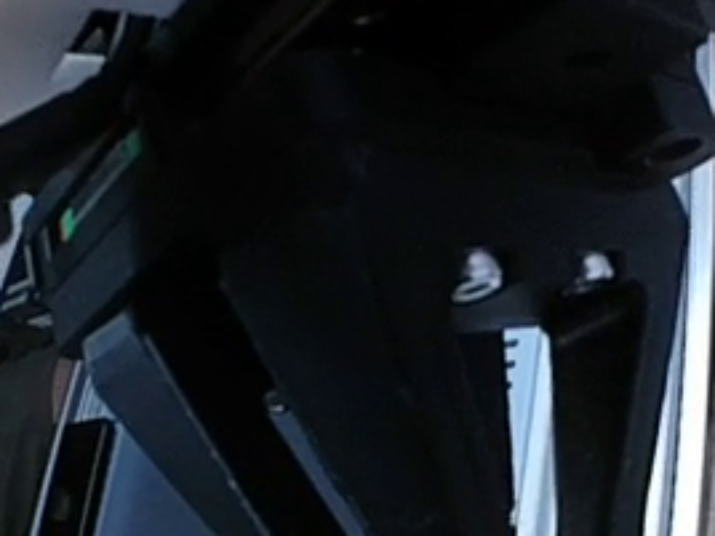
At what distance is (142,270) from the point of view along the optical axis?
0.109 metres

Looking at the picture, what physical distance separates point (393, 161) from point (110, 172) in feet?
0.144

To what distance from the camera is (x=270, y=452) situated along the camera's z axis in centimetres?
11.2

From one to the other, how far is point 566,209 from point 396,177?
0.095ft

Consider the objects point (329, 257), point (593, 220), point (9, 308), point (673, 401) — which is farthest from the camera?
point (9, 308)

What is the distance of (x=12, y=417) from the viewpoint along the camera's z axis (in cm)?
85.3

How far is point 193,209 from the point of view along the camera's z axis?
0.099 m

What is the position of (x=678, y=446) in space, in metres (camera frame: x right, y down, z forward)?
(0.131, 0.073, 0.350)

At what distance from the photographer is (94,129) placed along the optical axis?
104mm

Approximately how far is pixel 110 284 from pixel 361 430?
0.140 feet

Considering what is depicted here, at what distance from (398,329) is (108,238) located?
0.048 m

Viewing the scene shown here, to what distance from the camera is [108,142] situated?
114 mm

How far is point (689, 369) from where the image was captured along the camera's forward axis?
14.22 inches

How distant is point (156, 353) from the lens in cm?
10.9

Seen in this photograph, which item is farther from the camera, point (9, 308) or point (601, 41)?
point (9, 308)

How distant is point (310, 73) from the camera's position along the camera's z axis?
87 millimetres

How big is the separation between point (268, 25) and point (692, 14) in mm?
51

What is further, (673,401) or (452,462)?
(673,401)

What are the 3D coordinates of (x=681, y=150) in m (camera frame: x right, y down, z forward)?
(0.043, -0.016, 0.114)

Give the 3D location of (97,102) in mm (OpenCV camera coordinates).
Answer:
(-31, -20, 104)

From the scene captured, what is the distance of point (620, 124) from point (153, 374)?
6.7cm

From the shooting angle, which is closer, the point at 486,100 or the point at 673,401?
the point at 486,100

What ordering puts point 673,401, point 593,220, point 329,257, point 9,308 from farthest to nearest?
1. point 9,308
2. point 673,401
3. point 593,220
4. point 329,257
